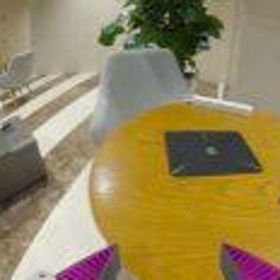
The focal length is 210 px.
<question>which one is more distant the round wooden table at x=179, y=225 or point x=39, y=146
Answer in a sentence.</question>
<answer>Ranking the round wooden table at x=179, y=225 and point x=39, y=146 by depth, the farther comes out as point x=39, y=146.</answer>
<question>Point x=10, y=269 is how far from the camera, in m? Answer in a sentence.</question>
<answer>Point x=10, y=269 appears at a camera distance of 0.93 m.</answer>
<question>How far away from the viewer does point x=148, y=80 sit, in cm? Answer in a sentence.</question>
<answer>Point x=148, y=80 appears at a camera distance of 136 cm.</answer>
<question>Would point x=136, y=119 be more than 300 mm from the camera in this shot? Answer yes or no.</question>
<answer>Yes</answer>
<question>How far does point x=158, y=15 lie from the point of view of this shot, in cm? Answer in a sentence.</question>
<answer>The estimated depth of point x=158, y=15 from the camera is 154 cm.</answer>
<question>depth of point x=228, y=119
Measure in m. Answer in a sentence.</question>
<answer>The depth of point x=228, y=119 is 0.72 m.</answer>
